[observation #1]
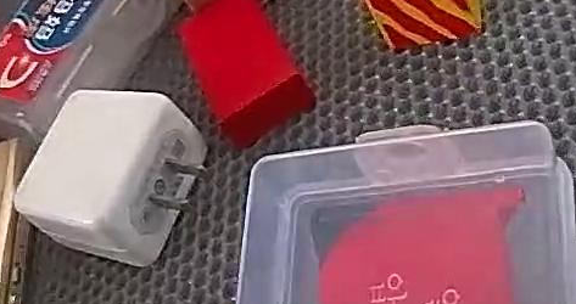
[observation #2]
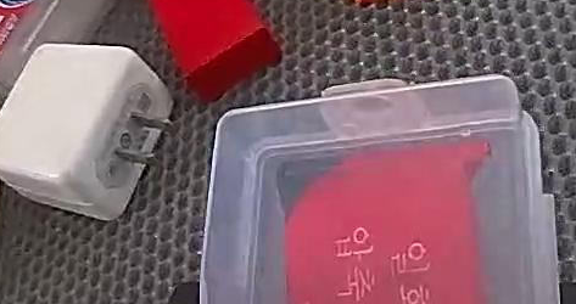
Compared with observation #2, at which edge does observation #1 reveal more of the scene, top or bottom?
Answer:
top
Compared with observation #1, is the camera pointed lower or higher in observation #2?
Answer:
lower
